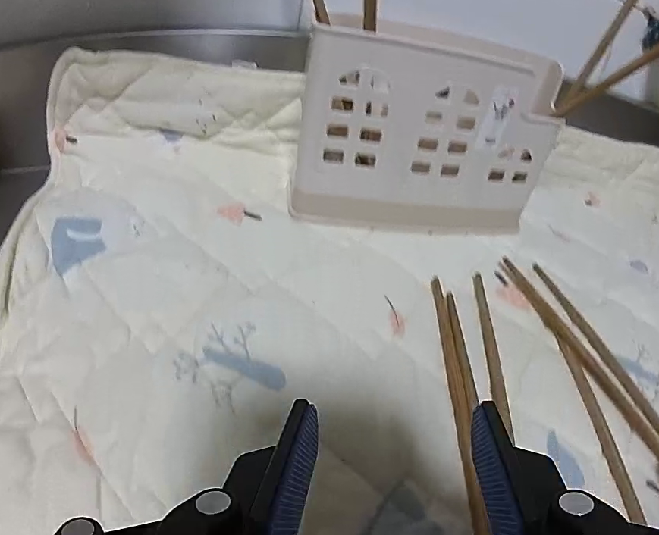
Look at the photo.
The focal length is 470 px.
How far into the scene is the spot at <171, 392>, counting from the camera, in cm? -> 21.9 cm.
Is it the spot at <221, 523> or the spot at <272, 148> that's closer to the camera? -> The spot at <221, 523>.
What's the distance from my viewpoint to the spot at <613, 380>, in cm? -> 25.4 cm.
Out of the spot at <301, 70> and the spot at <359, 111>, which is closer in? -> The spot at <359, 111>.
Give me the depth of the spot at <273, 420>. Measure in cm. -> 21.5 cm.
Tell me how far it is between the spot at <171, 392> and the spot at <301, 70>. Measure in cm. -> 27.3 cm.
